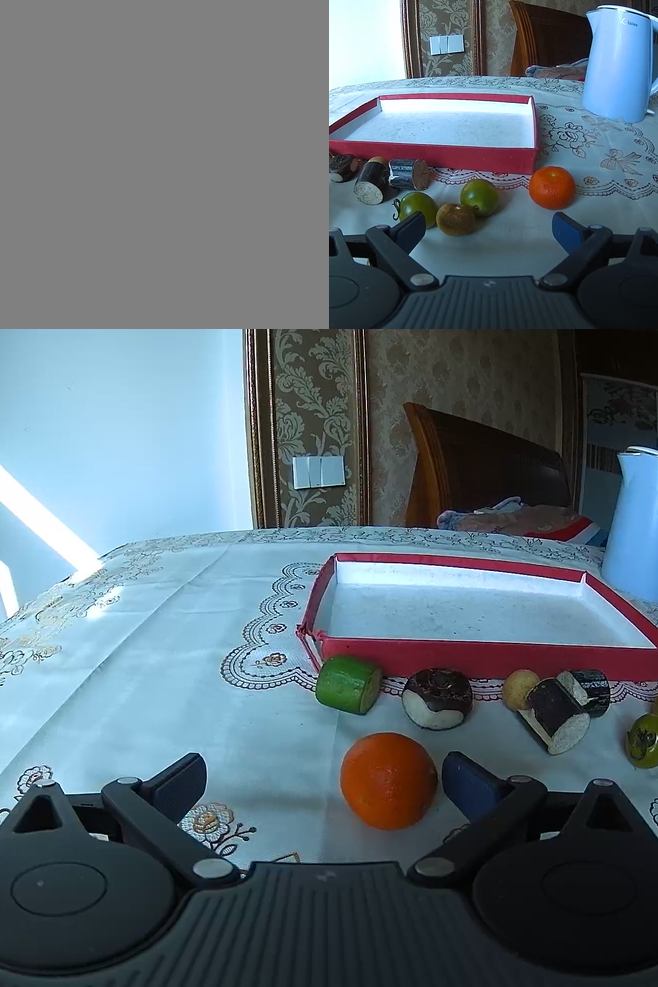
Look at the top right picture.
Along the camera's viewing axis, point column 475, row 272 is fifteen centimetres out.
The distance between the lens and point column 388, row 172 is twenty-two centimetres.
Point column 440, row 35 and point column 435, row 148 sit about ninety-two centimetres from each other.
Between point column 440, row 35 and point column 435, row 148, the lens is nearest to point column 435, row 148.
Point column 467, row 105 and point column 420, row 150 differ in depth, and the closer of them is point column 420, row 150.
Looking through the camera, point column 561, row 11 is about one hundred twenty-eight centimetres away.
